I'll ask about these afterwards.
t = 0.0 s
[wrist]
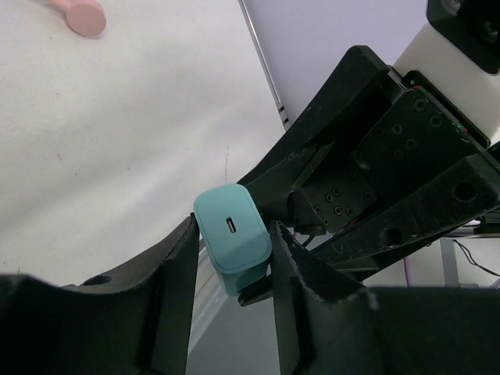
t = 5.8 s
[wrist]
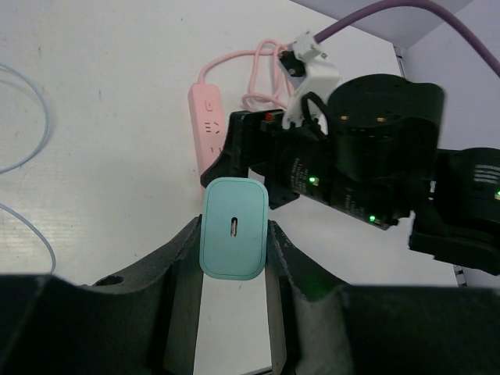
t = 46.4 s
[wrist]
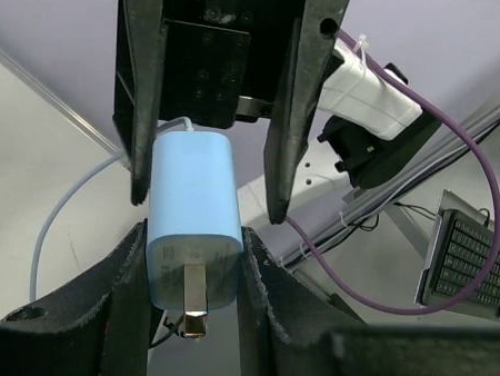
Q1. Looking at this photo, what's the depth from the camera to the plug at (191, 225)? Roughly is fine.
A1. About 113 millimeters from the camera.

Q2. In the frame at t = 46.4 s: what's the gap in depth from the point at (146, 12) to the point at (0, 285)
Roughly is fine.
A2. 318 millimeters, approximately.

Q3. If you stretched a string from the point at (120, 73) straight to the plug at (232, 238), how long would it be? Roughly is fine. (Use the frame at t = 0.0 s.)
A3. Straight line: 314 millimeters.

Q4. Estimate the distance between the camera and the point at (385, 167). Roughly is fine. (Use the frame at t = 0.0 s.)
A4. Roughly 154 millimeters.

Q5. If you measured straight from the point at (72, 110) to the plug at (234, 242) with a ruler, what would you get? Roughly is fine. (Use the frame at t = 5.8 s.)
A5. That's roughly 376 millimeters.

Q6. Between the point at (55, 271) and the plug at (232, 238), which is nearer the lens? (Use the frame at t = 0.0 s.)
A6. The plug at (232, 238), by the look of it.

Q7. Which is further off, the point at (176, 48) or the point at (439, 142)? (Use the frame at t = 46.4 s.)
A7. The point at (439, 142), I'd say.

